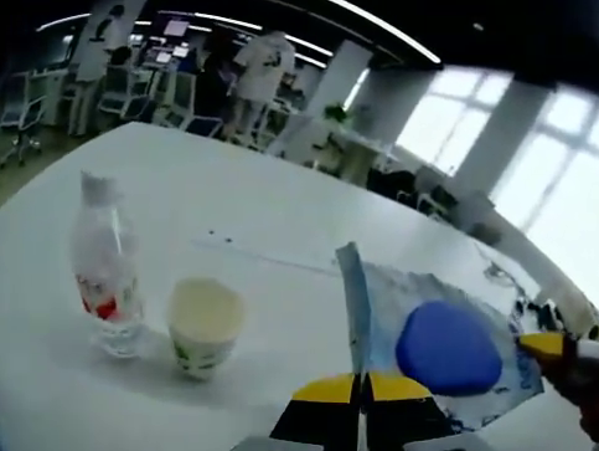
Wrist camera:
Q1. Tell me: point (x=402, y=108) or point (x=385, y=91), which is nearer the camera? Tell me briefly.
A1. Point (x=402, y=108), by the look of it.

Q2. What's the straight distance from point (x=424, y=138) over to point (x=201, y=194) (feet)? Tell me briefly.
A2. They're about 12.7 ft apart.

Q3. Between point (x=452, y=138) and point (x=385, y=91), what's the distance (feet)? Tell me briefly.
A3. Looks like 9.4 ft.

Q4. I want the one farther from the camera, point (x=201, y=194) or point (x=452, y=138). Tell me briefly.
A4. Point (x=452, y=138) is farther.

